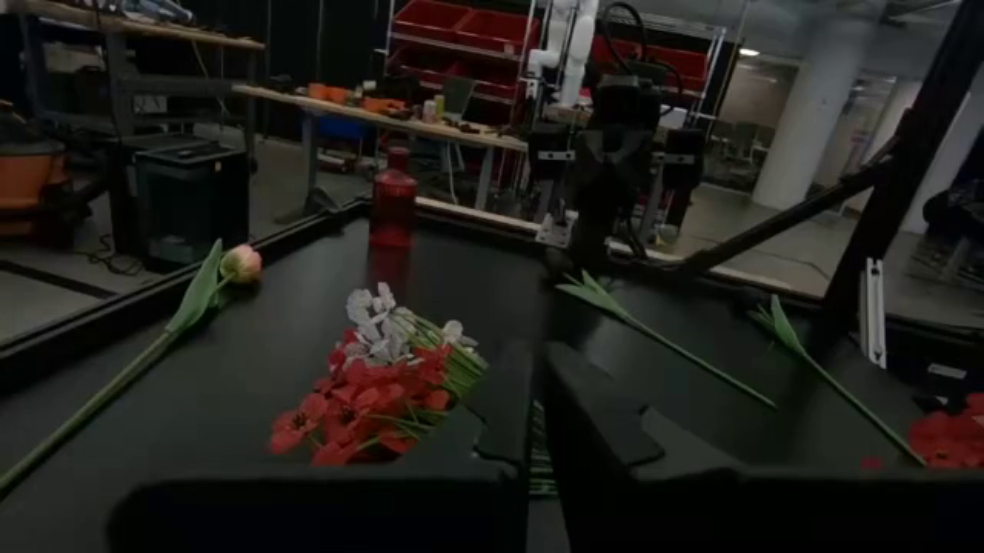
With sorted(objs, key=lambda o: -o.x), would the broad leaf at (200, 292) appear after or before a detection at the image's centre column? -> After
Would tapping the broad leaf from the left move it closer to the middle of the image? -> Yes
